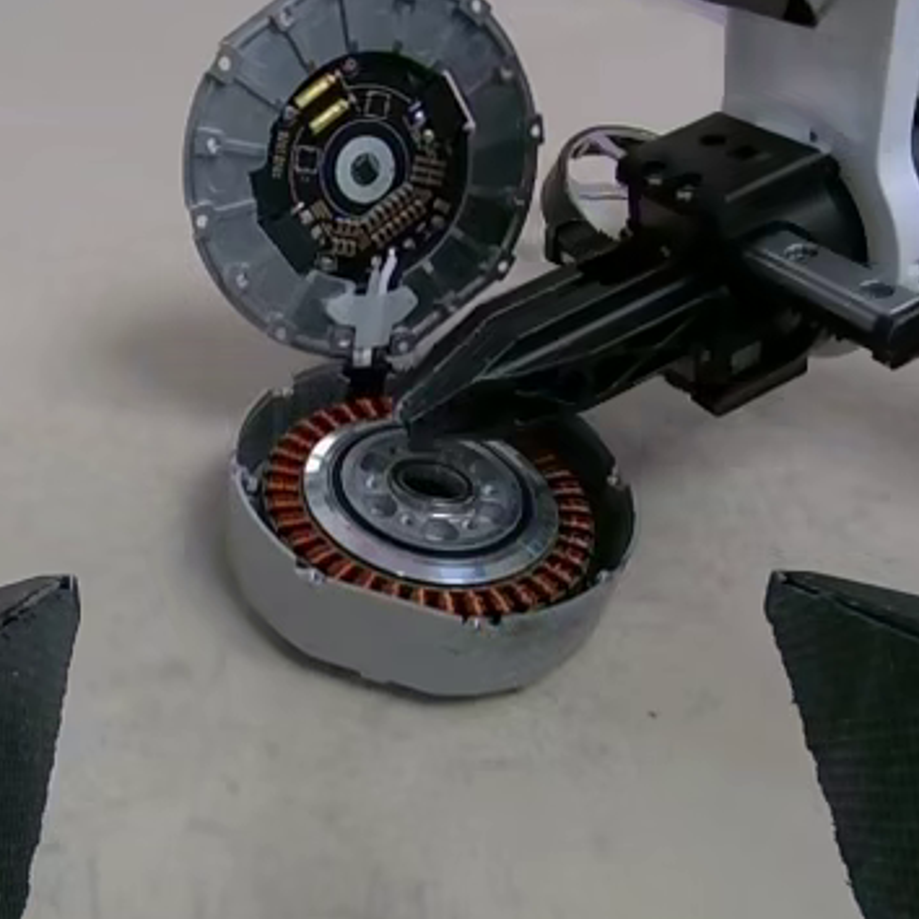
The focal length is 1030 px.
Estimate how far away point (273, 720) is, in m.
0.201
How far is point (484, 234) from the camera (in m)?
0.229
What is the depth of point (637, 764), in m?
0.204
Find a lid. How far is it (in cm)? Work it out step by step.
Pixel: (364, 123)
Opposite edges: (214, 277), (507, 42)
Apparent size = sqrt((507 - 214)^2 + (277 - 42)^2) = 376 px
Actual size ≈ 7.8 cm
Depth = focal length * actual size / apparent size = 1030 * 7.8 / 376 = 21.4 cm
